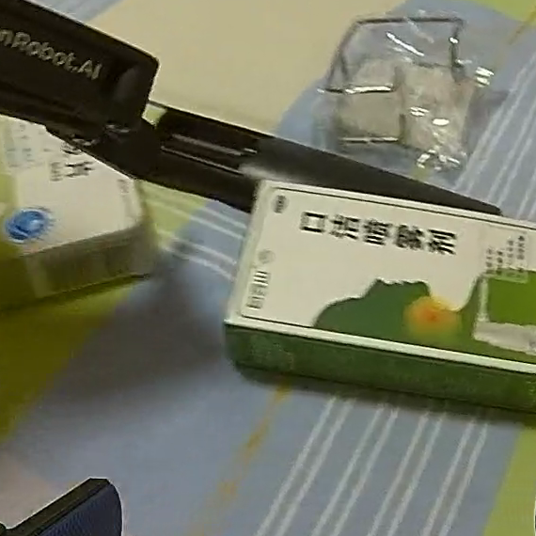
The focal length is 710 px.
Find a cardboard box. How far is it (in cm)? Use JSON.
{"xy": [373, 291], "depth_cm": 21.1}
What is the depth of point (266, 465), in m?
0.210
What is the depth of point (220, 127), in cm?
28.8
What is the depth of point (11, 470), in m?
0.202
